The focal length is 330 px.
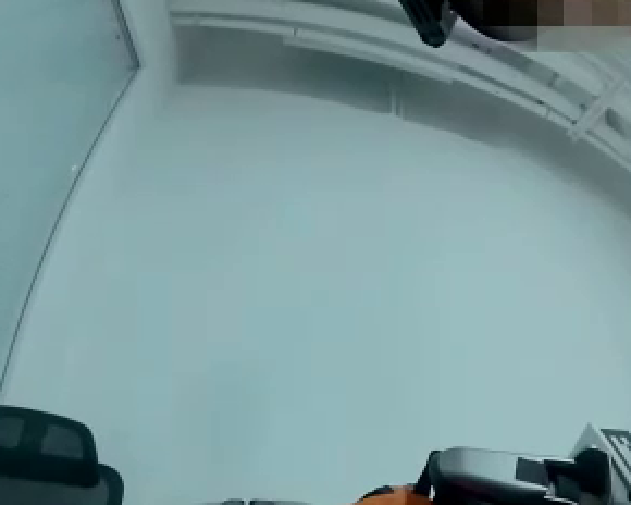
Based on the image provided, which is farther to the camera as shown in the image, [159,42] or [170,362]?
[159,42]

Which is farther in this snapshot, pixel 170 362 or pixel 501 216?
pixel 501 216

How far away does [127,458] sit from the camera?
74.5 cm

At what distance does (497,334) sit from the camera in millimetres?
1239

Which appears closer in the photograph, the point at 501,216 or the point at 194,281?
the point at 194,281

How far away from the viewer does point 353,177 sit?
146.7 centimetres

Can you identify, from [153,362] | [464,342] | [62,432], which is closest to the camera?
[62,432]

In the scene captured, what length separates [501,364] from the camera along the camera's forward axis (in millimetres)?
1178

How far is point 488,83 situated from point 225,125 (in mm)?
1274

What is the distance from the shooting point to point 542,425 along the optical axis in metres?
1.095

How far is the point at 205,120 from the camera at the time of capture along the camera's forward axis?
150.9 cm

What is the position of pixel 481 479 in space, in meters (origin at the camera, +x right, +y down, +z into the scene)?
(0.114, 0.135, 0.172)

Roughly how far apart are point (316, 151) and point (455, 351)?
100.6 centimetres

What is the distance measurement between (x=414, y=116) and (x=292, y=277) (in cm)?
119.5

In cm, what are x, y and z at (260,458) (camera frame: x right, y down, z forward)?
(-14.8, 60.9, 83.9)

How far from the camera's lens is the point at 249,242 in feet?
3.954

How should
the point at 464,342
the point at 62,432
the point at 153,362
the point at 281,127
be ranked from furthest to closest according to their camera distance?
the point at 281,127 → the point at 464,342 → the point at 153,362 → the point at 62,432

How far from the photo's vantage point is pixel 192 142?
4.661ft

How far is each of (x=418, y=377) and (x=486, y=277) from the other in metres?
0.557

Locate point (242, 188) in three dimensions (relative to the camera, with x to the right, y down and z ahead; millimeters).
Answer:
(-285, -265, 1329)

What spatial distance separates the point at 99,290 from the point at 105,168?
0.482 m

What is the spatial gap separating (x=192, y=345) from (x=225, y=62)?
63.44 inches

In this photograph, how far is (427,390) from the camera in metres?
1.063
